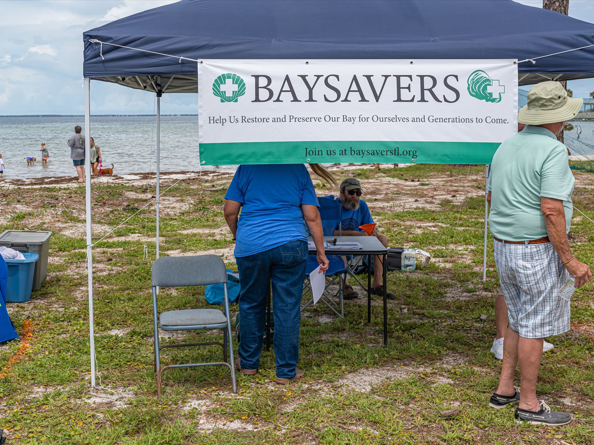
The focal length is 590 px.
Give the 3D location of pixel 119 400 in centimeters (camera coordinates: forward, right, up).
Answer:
(365, -110, -110)

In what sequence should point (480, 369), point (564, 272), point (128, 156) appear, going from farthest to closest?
point (128, 156), point (480, 369), point (564, 272)

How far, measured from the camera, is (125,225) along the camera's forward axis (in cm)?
999

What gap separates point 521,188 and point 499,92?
90 centimetres

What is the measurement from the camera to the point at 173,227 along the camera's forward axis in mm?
9814

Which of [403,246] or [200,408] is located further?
[403,246]

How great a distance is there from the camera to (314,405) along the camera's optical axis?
3.53 m

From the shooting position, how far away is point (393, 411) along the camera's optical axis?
3478 millimetres

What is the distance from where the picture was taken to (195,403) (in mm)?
3616

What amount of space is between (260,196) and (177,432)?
1.47 m

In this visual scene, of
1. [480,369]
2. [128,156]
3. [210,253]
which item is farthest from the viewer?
[128,156]

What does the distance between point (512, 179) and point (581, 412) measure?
4.80ft

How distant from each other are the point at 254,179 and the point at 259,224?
295 millimetres

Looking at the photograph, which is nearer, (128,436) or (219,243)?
(128,436)

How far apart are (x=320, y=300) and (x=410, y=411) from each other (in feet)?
7.21

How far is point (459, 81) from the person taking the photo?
370 cm

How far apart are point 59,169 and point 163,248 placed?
2038 cm

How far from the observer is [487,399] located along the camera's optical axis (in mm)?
3587

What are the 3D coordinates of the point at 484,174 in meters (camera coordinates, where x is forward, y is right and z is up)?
(18.89, 5.98, 1.55)

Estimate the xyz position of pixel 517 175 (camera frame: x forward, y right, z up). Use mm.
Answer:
(3120, 1162, 248)

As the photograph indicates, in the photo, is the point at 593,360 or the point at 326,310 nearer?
the point at 593,360

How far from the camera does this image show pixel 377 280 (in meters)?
6.03

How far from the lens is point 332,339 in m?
4.74
